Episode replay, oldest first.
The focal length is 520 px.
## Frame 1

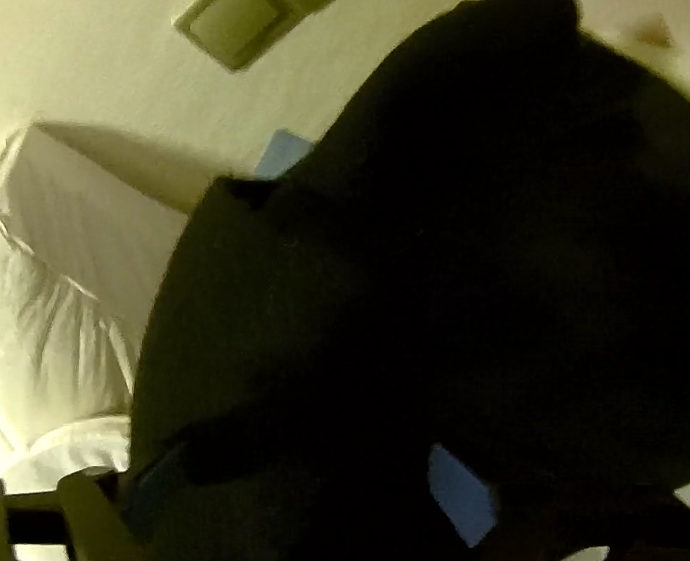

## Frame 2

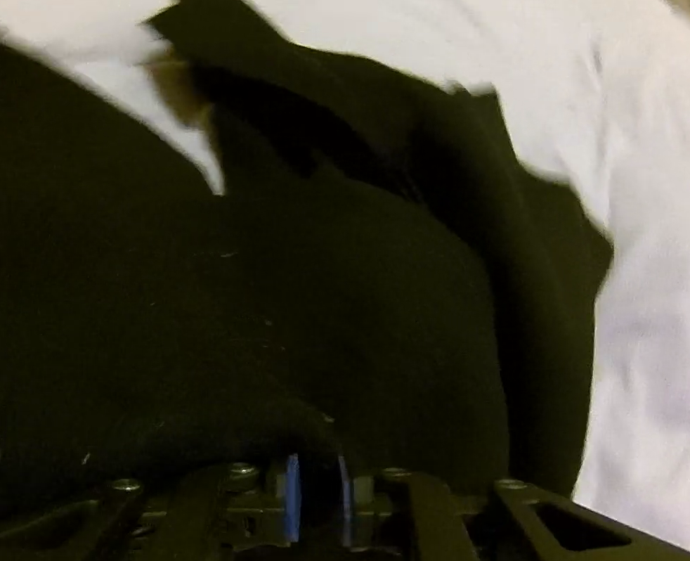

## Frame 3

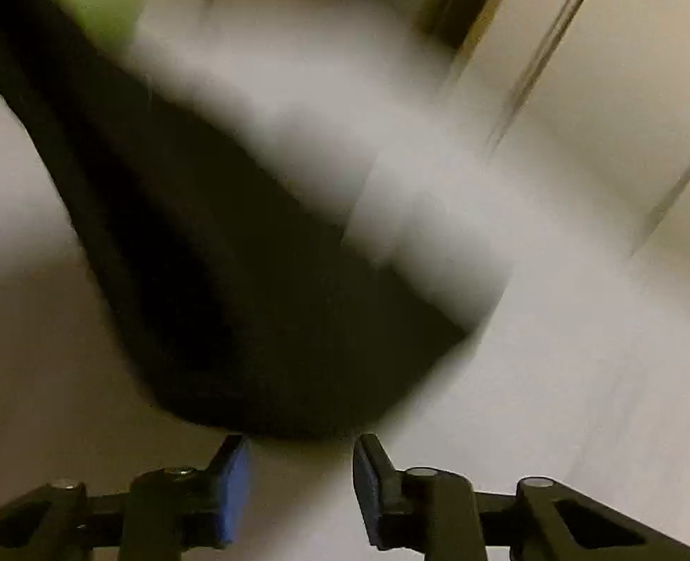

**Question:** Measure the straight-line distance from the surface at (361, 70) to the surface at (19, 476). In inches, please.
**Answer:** 43.8 inches

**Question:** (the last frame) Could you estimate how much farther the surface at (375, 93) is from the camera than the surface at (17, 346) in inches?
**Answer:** 28.2 inches

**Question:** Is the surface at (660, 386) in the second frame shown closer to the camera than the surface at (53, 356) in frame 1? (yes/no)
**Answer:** Yes

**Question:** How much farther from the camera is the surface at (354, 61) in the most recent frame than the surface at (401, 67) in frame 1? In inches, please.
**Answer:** 40.5 inches

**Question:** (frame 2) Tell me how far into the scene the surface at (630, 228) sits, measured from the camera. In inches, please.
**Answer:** 12.9 inches

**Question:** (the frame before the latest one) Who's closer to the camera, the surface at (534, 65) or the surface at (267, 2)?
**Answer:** The surface at (267, 2)

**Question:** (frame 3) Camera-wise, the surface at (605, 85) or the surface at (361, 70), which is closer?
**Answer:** The surface at (361, 70)

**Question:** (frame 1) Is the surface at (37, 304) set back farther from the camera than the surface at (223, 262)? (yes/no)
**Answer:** Yes

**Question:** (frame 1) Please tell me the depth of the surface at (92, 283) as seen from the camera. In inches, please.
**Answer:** 17.4 inches

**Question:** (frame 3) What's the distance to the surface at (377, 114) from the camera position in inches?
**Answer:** 39.3 inches

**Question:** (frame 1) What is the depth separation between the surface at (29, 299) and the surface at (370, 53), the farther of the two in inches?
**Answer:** 3.6 inches

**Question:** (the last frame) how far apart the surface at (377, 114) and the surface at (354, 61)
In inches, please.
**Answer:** 11.6 inches

